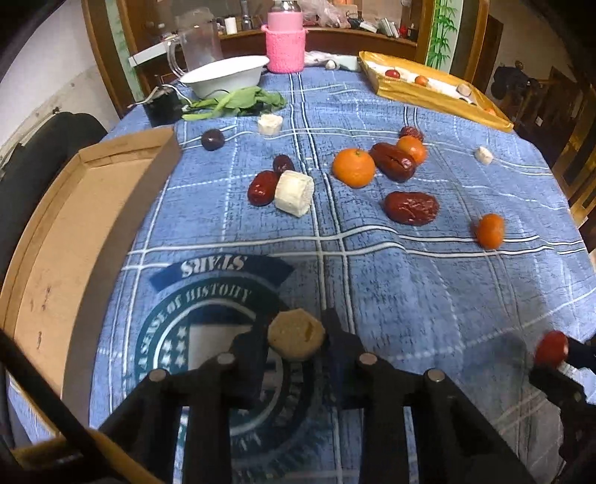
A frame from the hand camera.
Operator: Work out whether the spot at [304, 88] or the spot at [228, 362] is the more distant one. Tell me briefly.
Robot: It's the spot at [304, 88].
Operator: How far off is the spot at [410, 215] from whoever took this picture? Tell me briefly.
Robot: Approximately 15.0 centimetres.
Operator: Say the depth of the spot at [338, 358]. Tell me briefly.
Robot: 8.1 centimetres or so.
Operator: More than 37 centimetres between the camera and the spot at [290, 178]?
Robot: No.
